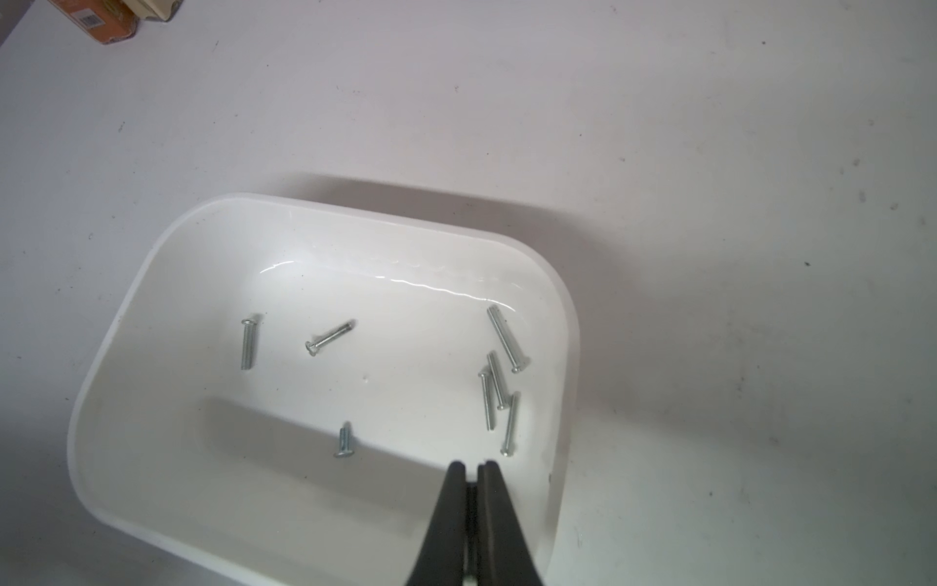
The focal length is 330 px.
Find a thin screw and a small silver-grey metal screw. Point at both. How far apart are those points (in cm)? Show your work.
Thin screw: at (314, 346), depth ≈ 22.7 cm
Small silver-grey metal screw: at (249, 322), depth ≈ 23.8 cm
Offset in the image plane ≈ 5.4 cm
Depth offset = 23.8 - 22.7 = 1.1 cm
Distance = √(offset in the image plane² + depth offset²) = √(5.4² + 1.1²) = 5.5 cm
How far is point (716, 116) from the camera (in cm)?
25.4
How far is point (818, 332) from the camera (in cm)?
20.5
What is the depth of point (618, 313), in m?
0.22
